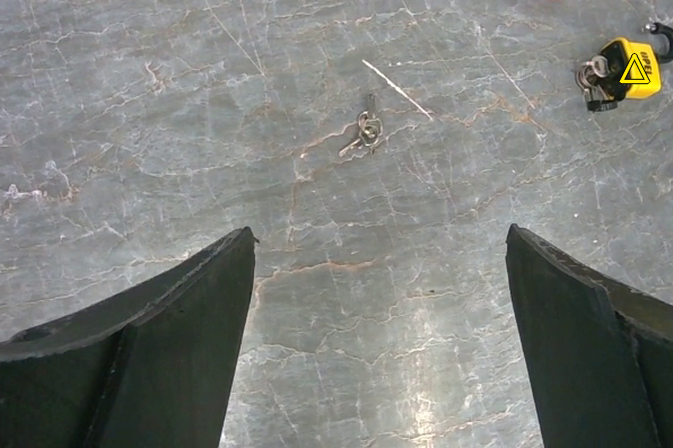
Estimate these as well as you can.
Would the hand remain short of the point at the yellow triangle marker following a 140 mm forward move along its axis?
yes
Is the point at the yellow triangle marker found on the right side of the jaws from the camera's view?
yes
